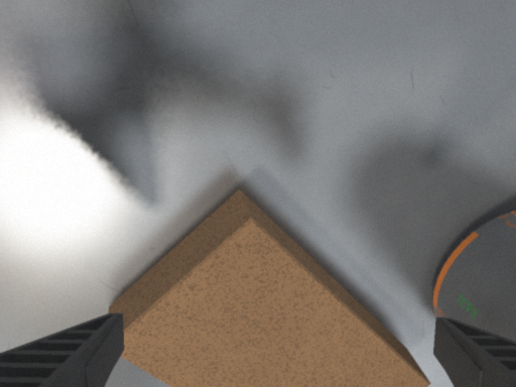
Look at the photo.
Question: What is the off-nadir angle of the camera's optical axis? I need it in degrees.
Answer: 28

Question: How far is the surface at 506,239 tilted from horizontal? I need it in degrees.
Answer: 90

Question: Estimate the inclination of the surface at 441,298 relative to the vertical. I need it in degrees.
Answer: 0

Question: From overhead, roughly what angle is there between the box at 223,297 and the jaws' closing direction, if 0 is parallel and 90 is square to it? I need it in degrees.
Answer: 49

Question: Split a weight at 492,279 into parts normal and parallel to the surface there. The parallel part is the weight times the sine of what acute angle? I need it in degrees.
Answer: 90

